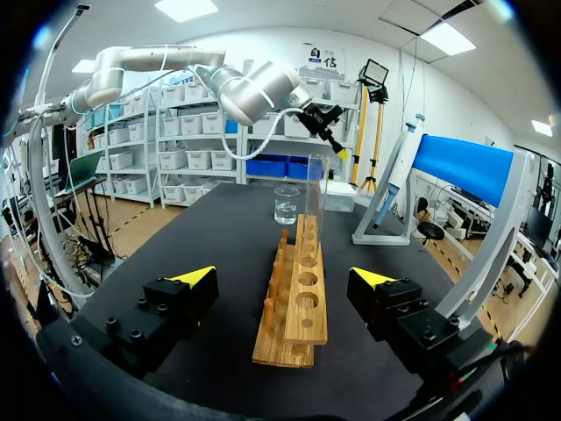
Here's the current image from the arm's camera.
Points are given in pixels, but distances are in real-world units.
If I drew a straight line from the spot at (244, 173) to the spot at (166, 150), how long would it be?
1531 mm
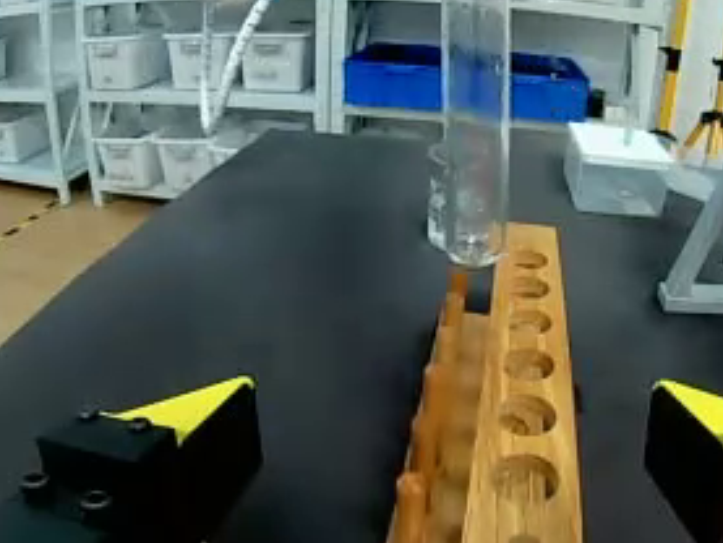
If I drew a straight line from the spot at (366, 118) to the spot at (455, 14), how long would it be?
2150 mm
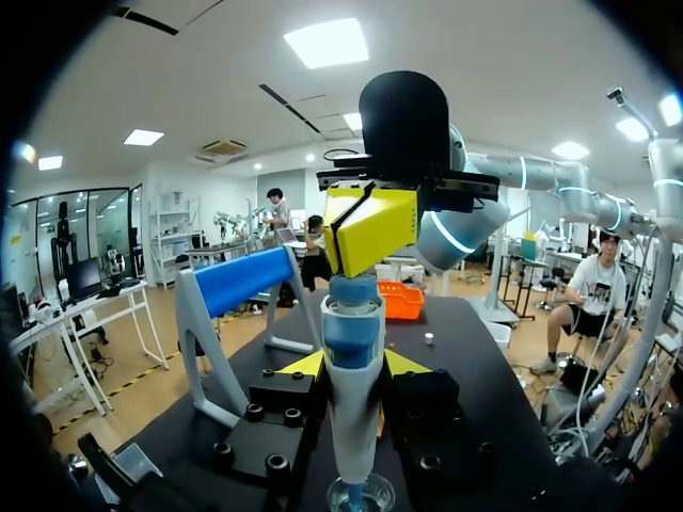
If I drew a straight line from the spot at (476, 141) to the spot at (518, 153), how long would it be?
966 mm
